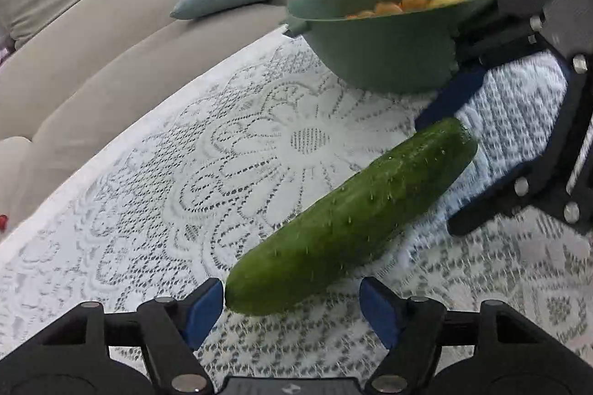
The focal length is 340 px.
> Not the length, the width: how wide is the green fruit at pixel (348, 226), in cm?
That'd be about 3.7 cm.
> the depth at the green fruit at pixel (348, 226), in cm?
Close to 14.6 cm.
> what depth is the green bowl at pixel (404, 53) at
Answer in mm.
Maybe 206 mm.
